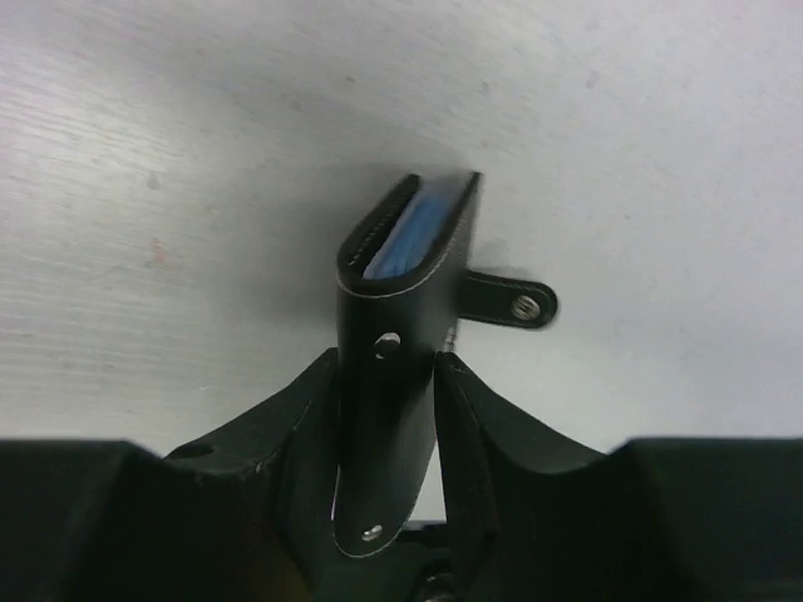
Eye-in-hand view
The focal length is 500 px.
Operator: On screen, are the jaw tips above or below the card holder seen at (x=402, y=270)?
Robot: Below.
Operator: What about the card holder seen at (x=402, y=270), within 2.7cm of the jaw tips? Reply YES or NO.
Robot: NO.
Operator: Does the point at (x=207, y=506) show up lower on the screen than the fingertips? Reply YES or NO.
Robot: YES.
